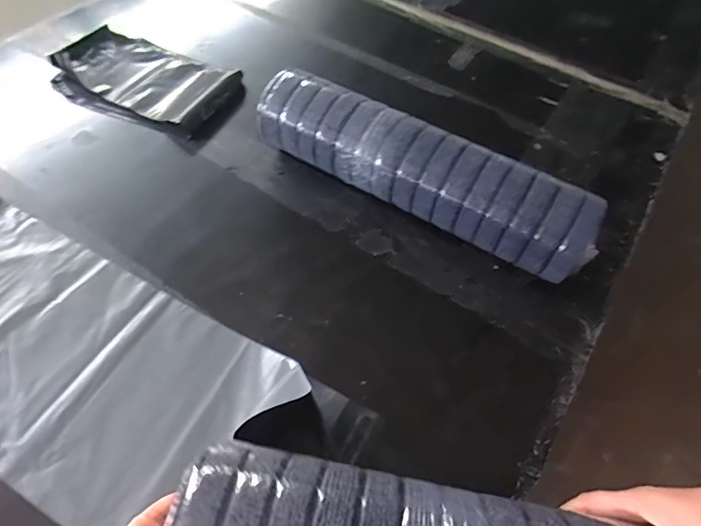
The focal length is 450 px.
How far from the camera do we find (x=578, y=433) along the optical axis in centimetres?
131.7

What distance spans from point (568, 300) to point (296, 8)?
1.035 metres

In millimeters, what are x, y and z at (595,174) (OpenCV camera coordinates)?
(444, -160, 795)

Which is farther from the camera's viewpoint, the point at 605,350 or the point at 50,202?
the point at 605,350

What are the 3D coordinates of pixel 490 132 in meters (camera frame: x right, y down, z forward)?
(0.275, -0.255, 0.867)

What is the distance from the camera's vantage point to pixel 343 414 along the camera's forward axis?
1.737ft

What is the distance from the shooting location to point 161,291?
0.618 meters

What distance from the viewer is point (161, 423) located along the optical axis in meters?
0.528

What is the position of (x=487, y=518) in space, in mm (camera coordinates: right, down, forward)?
(105, 195, 338)

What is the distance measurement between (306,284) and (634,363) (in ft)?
5.181

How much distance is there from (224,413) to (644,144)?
0.970 m

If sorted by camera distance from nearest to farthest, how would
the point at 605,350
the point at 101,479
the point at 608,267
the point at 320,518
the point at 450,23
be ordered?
the point at 320,518 → the point at 101,479 → the point at 608,267 → the point at 450,23 → the point at 605,350

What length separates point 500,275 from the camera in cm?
64.0

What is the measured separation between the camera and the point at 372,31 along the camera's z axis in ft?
3.676

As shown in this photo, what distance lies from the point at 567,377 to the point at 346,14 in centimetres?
104.2

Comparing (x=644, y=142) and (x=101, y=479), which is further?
(x=644, y=142)

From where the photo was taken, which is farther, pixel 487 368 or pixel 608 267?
pixel 608 267

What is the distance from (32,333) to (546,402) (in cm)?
65.3

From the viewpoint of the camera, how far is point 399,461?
0.510m

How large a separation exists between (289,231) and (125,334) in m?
0.263

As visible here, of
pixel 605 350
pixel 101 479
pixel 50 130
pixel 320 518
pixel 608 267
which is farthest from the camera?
pixel 605 350

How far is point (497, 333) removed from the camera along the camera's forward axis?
0.588 metres

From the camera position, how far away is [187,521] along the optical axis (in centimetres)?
32.2
